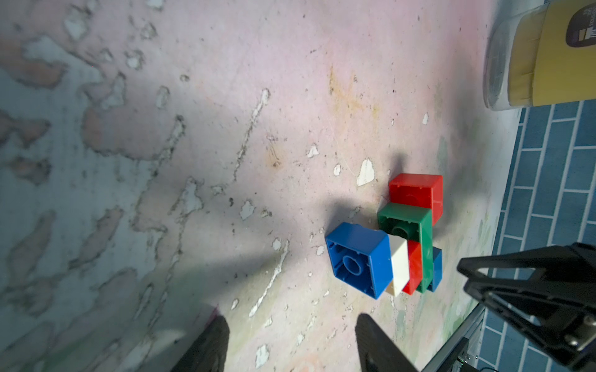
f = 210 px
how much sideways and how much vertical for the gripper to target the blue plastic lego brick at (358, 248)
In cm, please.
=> Correction is 3.8 cm to the right and 1.2 cm up.
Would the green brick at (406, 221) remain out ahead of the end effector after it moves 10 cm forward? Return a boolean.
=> false
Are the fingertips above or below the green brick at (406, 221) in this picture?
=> The fingertips appear below the green brick at (406, 221) in the picture.
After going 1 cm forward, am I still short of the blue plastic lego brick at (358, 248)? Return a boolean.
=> true
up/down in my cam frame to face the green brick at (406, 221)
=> Up, in the image.
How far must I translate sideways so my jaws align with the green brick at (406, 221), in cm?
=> Probably 7.8 cm to the right.
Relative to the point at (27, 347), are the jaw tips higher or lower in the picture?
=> In the picture, the jaw tips appear higher than the point at (27, 347).
